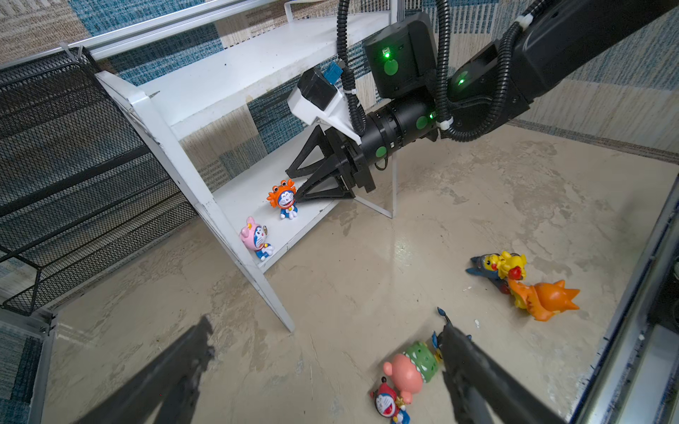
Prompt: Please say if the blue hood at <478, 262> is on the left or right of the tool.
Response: I'd say right.

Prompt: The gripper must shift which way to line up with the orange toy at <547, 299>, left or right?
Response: Easy: right.

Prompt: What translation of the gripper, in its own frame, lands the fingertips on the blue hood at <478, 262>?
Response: The fingertips will meet the blue hood at <478, 262> after a gripper-frame move of 25.3 cm right, 16.4 cm down and 24.1 cm forward.

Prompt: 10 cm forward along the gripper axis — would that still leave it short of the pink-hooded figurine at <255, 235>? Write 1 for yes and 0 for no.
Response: 1

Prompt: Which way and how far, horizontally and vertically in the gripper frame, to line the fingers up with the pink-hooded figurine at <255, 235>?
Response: The in-plane displacement from the gripper axis to the pink-hooded figurine at <255, 235> amounts to 7.6 cm left and 6.2 cm down.

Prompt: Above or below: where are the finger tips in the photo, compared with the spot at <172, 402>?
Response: In the photo, the finger tips are above the spot at <172, 402>.

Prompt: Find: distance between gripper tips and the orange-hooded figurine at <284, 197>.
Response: Looks like 22.8 cm.

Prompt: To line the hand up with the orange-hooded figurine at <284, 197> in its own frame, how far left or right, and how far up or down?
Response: In the gripper's frame, pointing the fingers straight at the orange-hooded figurine at <284, 197> calls for a shift of 5.1 cm left and 4.2 cm down.

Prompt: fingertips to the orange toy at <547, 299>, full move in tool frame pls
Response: The hand-frame displacement from the fingertips to the orange toy at <547, 299> is 29.7 cm right, 15.8 cm down and 16.4 cm forward.

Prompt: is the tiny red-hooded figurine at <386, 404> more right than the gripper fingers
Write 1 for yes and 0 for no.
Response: 1

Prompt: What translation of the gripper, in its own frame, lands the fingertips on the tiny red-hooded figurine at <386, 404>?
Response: Shift 7.4 cm right, 23.8 cm down and 9.1 cm forward.

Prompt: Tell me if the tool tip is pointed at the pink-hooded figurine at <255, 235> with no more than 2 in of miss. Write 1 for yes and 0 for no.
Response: 0

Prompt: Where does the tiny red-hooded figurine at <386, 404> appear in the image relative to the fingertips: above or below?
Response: In the image, the tiny red-hooded figurine at <386, 404> is below the fingertips.

